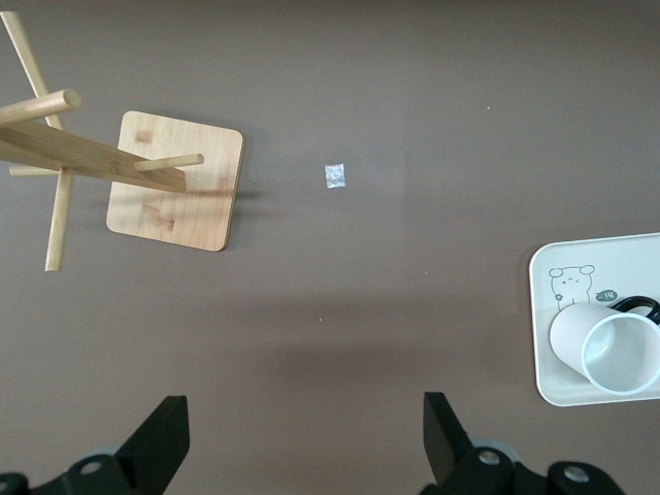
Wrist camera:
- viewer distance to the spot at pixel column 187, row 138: 51.6 cm
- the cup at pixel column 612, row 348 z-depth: 52.5 cm
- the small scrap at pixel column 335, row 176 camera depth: 52.3 cm
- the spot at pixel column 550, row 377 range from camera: 52.9 cm
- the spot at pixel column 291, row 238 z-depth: 52.9 cm
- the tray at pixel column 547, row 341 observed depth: 52.8 cm
